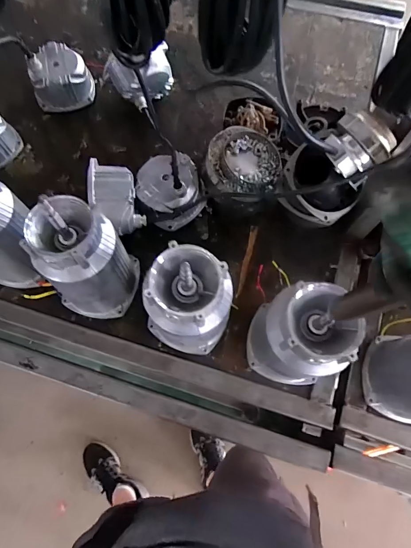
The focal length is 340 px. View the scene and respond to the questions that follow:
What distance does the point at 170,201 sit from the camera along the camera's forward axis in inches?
24.85

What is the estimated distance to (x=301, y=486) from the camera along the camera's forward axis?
1390 mm

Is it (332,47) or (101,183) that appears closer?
(101,183)

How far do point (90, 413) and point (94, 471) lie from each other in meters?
0.212

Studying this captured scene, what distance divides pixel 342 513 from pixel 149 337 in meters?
1.310

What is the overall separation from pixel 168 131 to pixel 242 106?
0.173 meters

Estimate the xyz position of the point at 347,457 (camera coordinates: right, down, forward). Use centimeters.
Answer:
(22.4, 29.0, 54.1)

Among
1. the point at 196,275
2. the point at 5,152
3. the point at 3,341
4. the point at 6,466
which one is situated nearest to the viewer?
the point at 196,275

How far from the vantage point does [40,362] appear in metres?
0.605

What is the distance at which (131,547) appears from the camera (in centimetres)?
36.0

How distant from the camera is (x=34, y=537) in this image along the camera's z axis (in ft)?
4.002

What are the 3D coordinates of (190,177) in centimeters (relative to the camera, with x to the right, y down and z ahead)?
(-2.8, -17.7, 63.0)

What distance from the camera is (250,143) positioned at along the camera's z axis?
636 millimetres

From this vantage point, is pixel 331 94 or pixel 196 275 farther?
pixel 331 94

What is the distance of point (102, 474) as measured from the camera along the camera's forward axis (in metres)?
1.201

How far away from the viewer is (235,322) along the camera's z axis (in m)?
0.616

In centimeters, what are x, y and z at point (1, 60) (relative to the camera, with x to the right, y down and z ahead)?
(-50.0, -52.5, 84.3)

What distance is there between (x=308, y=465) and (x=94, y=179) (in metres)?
0.577

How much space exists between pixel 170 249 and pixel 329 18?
84.4 centimetres

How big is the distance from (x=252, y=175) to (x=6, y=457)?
4.545 feet

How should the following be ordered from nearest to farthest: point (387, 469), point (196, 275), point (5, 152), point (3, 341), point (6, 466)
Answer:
point (196, 275), point (387, 469), point (3, 341), point (5, 152), point (6, 466)

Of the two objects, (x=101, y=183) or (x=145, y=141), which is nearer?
(x=101, y=183)

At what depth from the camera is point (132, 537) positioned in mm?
383
